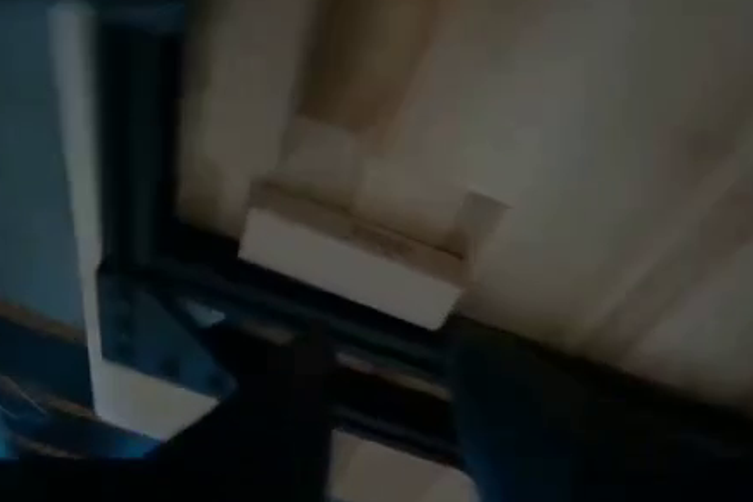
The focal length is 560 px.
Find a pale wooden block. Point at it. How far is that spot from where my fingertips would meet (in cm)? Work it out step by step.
Where the fingertips would meet: at (405, 346), depth ≈ 11.0 cm
Pale wooden block: at (305, 240), depth ≈ 18.4 cm
Forward = object depth − fingertip depth = 18.4 − 11.0 = 7.4 cm
Right of the fingertips ≈ -2.6 cm
Down from the fingertips ≈ -2.2 cm
Distance = √(forward² + right² + down²) = √(7.4² + (-2.6)² + (-2.2)²) = 8.1 cm
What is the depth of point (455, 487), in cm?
29.7
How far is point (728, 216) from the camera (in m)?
0.16
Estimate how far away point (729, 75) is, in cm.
13.7
